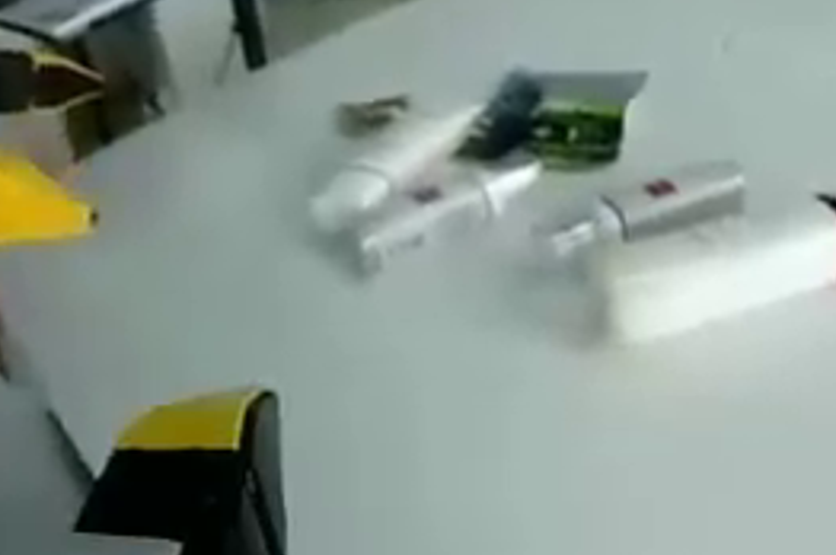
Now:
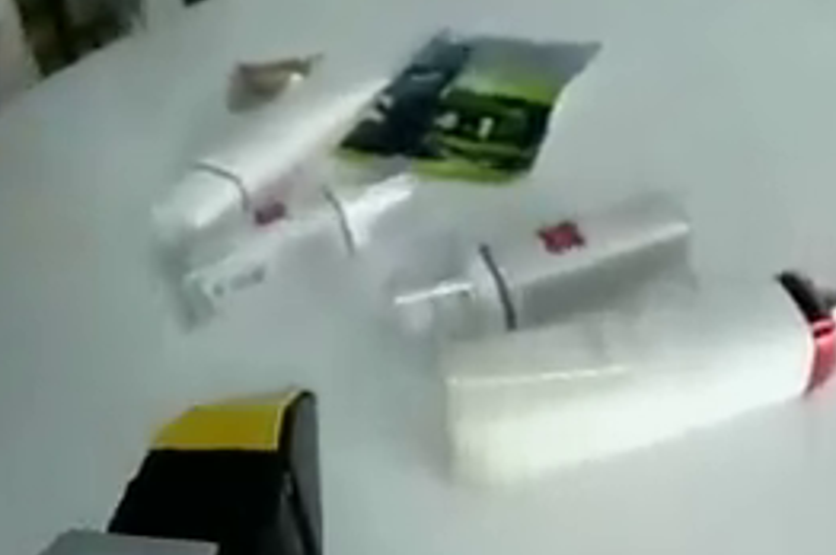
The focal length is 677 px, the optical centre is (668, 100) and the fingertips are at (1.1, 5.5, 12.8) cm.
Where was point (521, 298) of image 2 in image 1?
[632, 228]
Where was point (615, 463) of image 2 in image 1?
[713, 327]
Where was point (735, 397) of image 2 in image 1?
[793, 279]
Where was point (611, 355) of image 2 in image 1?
[710, 245]
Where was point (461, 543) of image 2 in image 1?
[607, 388]
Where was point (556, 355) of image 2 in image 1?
[673, 251]
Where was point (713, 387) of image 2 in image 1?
[777, 272]
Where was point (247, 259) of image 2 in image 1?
[409, 229]
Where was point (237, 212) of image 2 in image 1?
[391, 197]
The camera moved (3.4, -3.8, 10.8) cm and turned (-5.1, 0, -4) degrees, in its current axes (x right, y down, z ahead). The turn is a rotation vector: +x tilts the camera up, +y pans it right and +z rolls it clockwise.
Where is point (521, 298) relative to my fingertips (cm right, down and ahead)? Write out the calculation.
In image 1: (632, 228)
Lens distortion: small
With the camera's turn undone = (632, 228) rotated by (5.1, 0, 4) degrees = (626, 164)
Parallax in y = 164 - 298 = -134 px
Pixels from centre = 164 - 100 = 64 px
Depth = (focal length * move down - pixels from centre * move ahead) / parallax = (677 * (-3.8) - 64 * 10.8) / (-134) = (-2572.6 - 691.2) / (-134) = -3263.8 / (-134) = 24.4 cm
Right of the camera: about -5.5 cm
Down from the camera: about 7.5 cm
Offset = (right, down, depth) - fingertips = (-5.5, 7.5, 24.4) - (1.1, 5.5, 12.8) = (-6.6, 2.0, 11.6) cm
Between the fingers? no
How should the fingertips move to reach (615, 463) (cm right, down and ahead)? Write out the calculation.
In image 1: (713, 327)
Lens distortion: too large to triangulate
Depth: about 19.9 cm
Right of the camera: about -1.7 cm
Down from the camera: about 11.9 cm
Offset = (right, down, depth) - fingertips = (-1.7, 11.9, 19.9) - (1.1, 5.5, 12.8) = (-2.8, 6.4, 7.1) cm
Between the fingers? no
